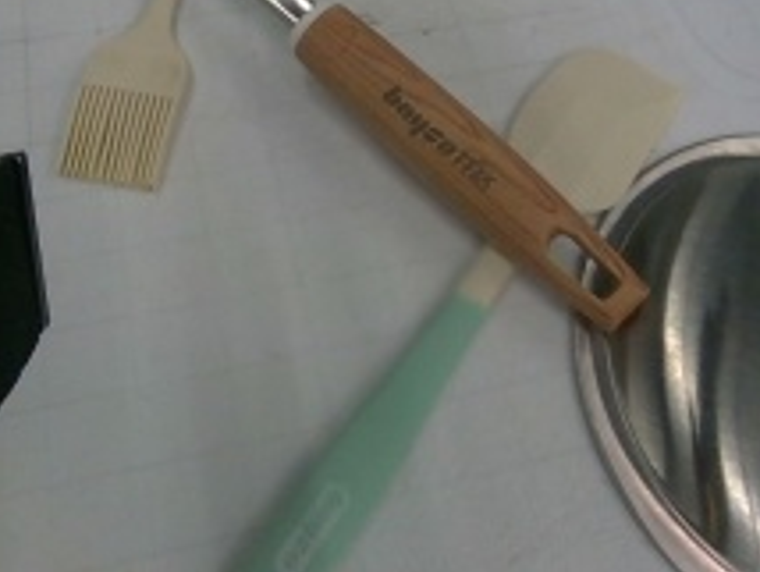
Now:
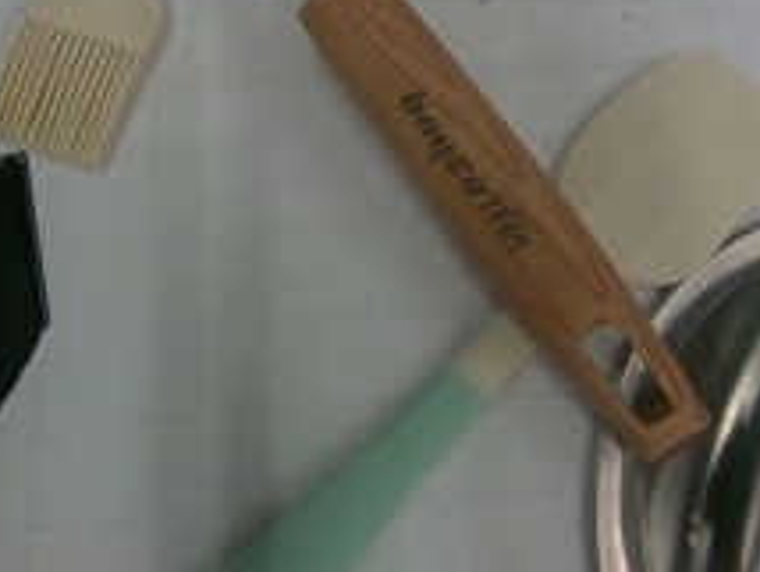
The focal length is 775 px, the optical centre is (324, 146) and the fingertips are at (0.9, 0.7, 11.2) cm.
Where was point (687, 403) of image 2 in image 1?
[629, 278]
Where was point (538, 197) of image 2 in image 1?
[495, 149]
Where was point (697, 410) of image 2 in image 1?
[638, 282]
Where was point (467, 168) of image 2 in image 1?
[439, 136]
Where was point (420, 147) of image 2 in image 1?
[402, 127]
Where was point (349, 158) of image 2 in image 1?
[347, 156]
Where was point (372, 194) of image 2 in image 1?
[369, 179]
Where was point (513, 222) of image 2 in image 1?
[480, 168]
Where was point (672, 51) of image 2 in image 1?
[573, 48]
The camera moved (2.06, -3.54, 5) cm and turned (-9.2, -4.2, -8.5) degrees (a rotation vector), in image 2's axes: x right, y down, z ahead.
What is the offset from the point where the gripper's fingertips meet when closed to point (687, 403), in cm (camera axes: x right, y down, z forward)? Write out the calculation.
Match in image 1: (629, 278)
Lens distortion: small
Without the rotation = (629, 278) rotated by (9.2, 4.2, 8.5) degrees = (676, 203)
Shift in y = 203 - 403 = -200 px
Pixels from centre = 203 - 146 = 57 px
Depth = (focal length * move down - pixels from centre * move ahead) / shift = (775 * (-3.54) - 57 * 5) / (-200) = (-2743.5 - 285) / (-200) = -3028.5 / (-200) = 15.1 cm
Right of the camera = (x - centre x) * depth / focal length = (687 - 324) * 15.1 / 775 = 7.1 cm
Down from the camera = (y - centre y) * depth / focal length = (403 - 146) * 15.1 / 775 = 5.0 cm
Offset = (right, down, depth) - fingertips = (7.1, 5.0, 15.1) - (0.9, 0.7, 11.2) = (6.2, 4.3, 3.9) cm
Would closing now pinch that exact spot? no
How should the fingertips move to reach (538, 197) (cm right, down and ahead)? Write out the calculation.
Match in image 1: (495, 149)
Lens distortion: small
Without the rotation = (495, 149) rotated by (9.2, 4.2, 8.5) degrees = (565, 53)
Shift in y = 53 - 197 = -144 px
Pixels from centre = 53 - 146 = -93 px
Depth = (focal length * move down - pixels from centre * move ahead) / shift = (775 * (-3.54) - (-93) * 5) / (-144) = (-2743.5 - (-465)) / (-144) = -2278.5 / (-144) = 15.8 cm
Right of the camera = (x - centre x) * depth / focal length = (538 - 324) * 15.8 / 775 = 4.4 cm
Down from the camera = (y - centre y) * depth / focal length = (197 - 146) * 15.8 / 775 = 1.0 cm
Offset = (right, down, depth) - fingertips = (4.4, 1.0, 15.8) - (0.9, 0.7, 11.2) = (3.5, 0.3, 4.6) cm
Would closing now pinch that exact spot? no
